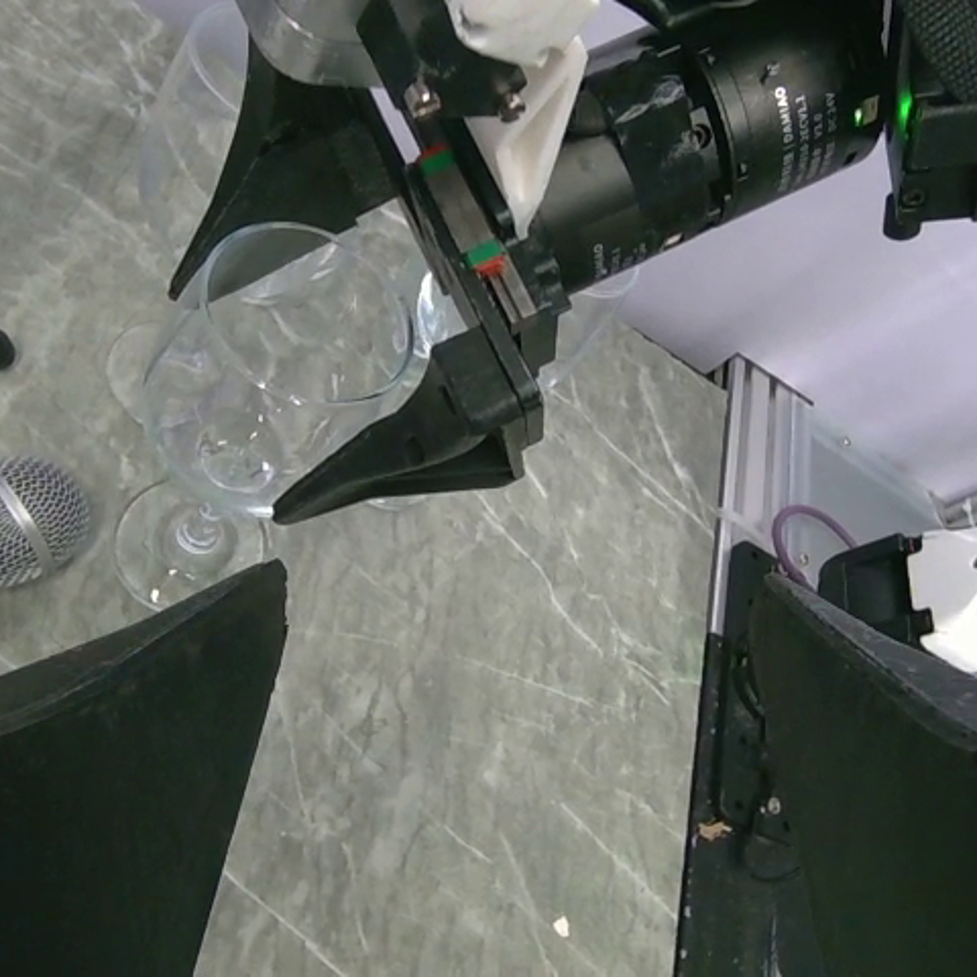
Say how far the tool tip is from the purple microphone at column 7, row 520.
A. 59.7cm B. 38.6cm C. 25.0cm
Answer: C
